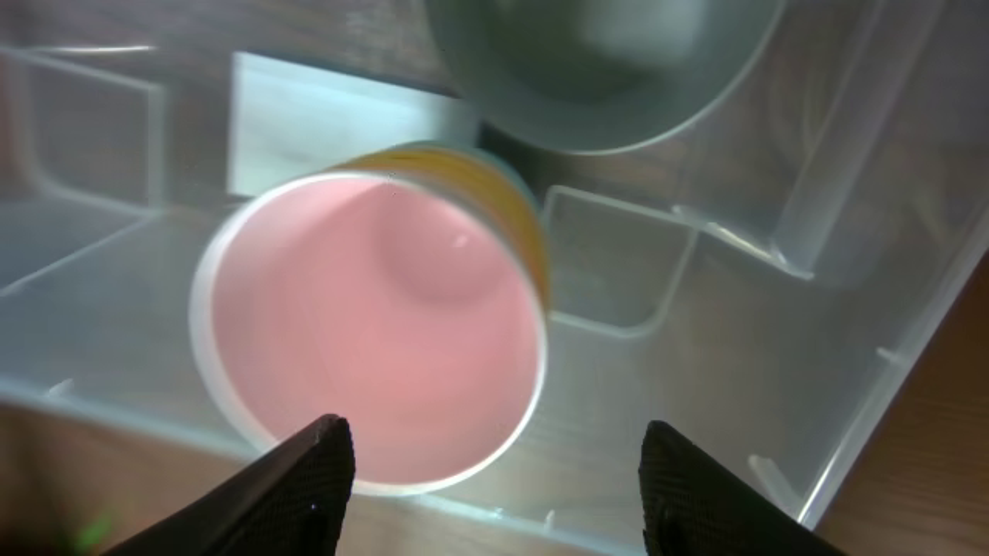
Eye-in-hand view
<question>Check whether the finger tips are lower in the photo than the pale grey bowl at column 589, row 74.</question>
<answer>Yes.</answer>
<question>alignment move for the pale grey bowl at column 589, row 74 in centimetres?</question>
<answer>Approximately 4.2cm to the right and 6.1cm up.</answer>
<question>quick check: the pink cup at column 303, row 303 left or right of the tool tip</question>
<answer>Left, no doubt.</answer>
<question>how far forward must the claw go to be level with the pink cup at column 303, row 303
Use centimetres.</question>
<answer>About 5.4cm.</answer>
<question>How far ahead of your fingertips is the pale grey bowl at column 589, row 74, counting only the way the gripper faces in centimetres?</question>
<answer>That'd be 16.0cm.</answer>
